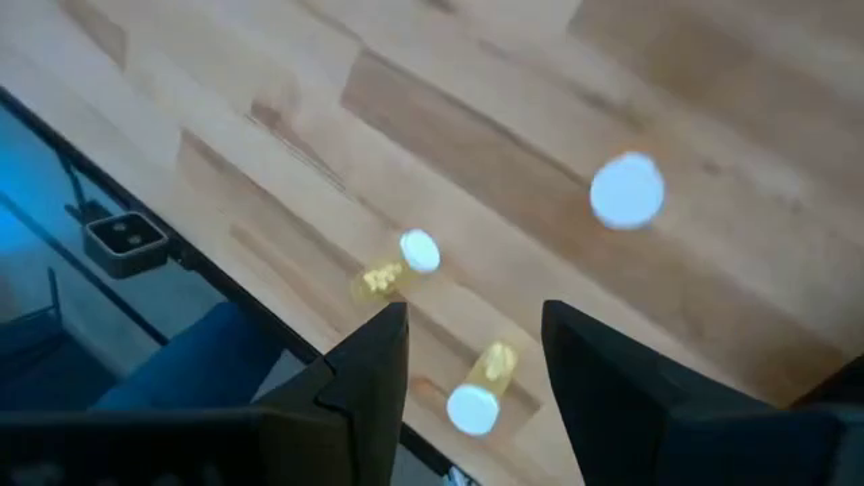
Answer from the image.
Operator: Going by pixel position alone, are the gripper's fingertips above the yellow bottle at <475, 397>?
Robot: yes
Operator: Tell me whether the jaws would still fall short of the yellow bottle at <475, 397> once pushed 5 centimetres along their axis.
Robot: yes
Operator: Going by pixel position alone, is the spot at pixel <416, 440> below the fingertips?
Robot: yes
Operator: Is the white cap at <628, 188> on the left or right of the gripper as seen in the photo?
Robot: right
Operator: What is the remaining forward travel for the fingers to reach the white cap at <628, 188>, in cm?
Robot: about 6.9 centimetres
